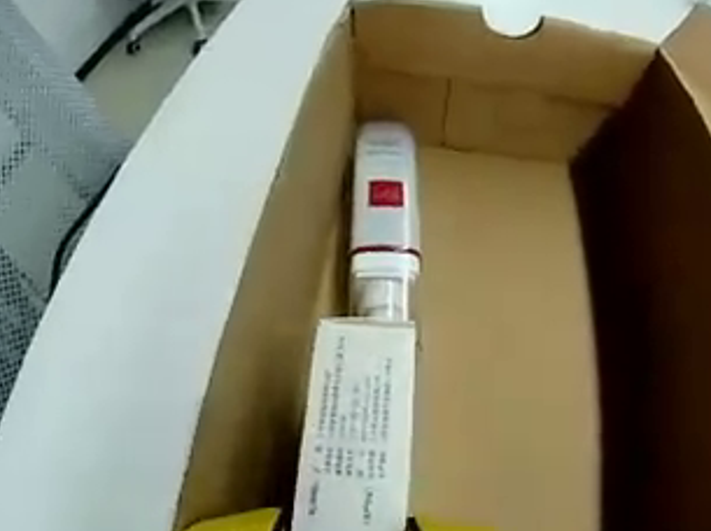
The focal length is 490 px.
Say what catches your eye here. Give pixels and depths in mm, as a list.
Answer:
- narrow white printed carton (346, 480): 107 mm
- box (695, 387): 139 mm
- red label (385, 194): 207 mm

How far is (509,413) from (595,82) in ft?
0.54

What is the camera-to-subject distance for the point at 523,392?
0.19m

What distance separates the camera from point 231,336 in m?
0.11

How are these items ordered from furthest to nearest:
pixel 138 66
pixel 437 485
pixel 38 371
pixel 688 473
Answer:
pixel 138 66, pixel 38 371, pixel 437 485, pixel 688 473

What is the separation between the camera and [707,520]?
0.365 feet

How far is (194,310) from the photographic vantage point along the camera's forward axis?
0.692 feet

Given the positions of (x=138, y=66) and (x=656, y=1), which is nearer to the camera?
(x=656, y=1)

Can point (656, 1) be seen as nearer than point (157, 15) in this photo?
Yes

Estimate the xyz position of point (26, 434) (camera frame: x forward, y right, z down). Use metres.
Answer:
(0.174, -0.145, 0.073)

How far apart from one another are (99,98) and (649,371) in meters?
1.92

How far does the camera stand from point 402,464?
0.11 meters

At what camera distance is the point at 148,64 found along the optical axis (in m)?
1.72

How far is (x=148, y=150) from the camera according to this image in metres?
0.28

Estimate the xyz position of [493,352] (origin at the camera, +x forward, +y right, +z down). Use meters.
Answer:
(0.197, 0.057, 0.036)

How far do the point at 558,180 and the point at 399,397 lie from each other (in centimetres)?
18.8

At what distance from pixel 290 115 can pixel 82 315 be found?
167 mm

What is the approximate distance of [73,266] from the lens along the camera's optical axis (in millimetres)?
226
